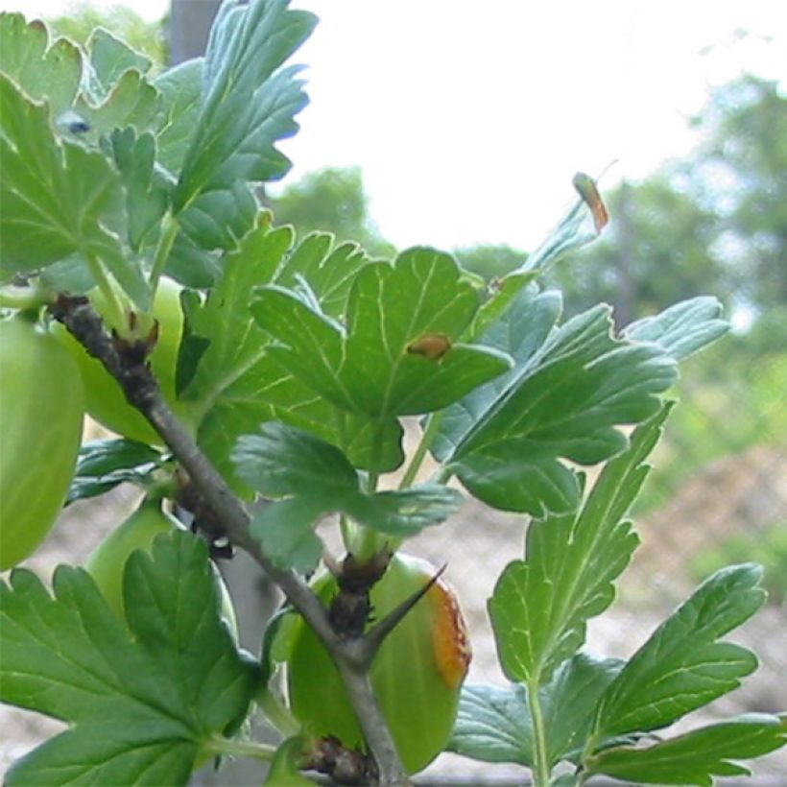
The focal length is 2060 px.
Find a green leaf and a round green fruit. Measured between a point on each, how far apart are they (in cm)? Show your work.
Green leaf: at (569, 568), depth ≈ 21.7 cm
Round green fruit: at (394, 669), depth ≈ 19.9 cm
Offset across the image ≈ 2.0 cm
Depth offset = 21.7 - 19.9 = 1.8 cm
Straight-line distance = sqrt(offset across the image^2 + depth offset^2) = sqrt(2.0^2 + 1.8^2) = 2.7 cm
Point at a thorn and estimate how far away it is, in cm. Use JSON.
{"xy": [396, 616], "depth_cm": 19.2}
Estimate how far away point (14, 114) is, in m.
0.18
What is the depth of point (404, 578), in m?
0.20
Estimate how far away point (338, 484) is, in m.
0.19
